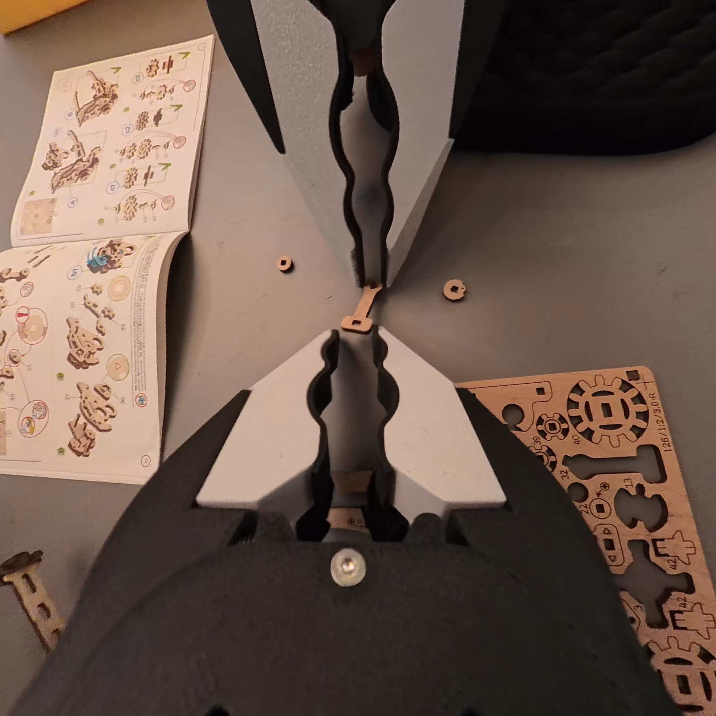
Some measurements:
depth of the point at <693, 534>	11.5 cm
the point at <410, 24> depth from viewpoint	9.3 cm
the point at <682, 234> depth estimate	13.7 cm
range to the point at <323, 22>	9.3 cm
